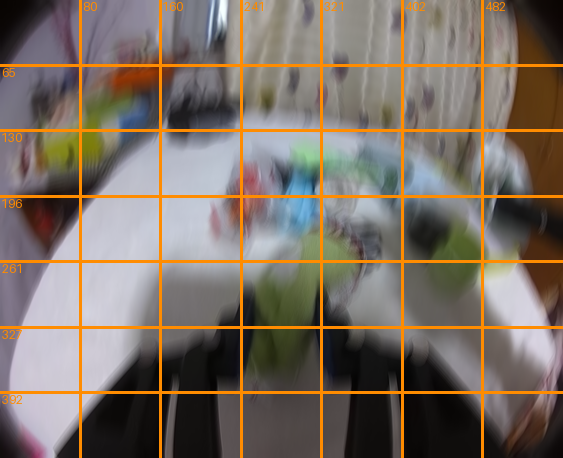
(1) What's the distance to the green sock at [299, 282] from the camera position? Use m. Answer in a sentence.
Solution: The green sock at [299, 282] appears at a camera distance of 0.106 m.
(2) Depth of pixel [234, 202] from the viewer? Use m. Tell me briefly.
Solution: The distance between the lens and pixel [234, 202] is 0.173 m.
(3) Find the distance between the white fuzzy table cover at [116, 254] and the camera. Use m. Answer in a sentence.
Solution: The white fuzzy table cover at [116, 254] lies at roughly 0.169 m from the camera.
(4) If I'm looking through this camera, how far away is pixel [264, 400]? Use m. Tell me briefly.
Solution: Pixel [264, 400] appears at a camera distance of 0.107 m.
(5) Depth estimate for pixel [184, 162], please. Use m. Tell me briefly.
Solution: The camera sees pixel [184, 162] at a depth of 0.308 m.
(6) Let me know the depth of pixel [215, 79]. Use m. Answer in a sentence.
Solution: Judging by eye, pixel [215, 79] is 0.600 m from the camera.
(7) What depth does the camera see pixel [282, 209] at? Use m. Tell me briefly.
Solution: The camera sees pixel [282, 209] at a depth of 0.190 m.
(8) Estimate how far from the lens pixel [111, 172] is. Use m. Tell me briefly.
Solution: Measured from the camera, pixel [111, 172] is 0.320 m away.
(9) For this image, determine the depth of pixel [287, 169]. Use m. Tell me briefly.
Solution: Pixel [287, 169] lies at roughly 0.231 m from the camera.
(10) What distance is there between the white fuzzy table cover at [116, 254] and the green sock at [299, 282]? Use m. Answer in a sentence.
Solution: The distance separating the white fuzzy table cover at [116, 254] and the green sock at [299, 282] is roughly 0.183 m.
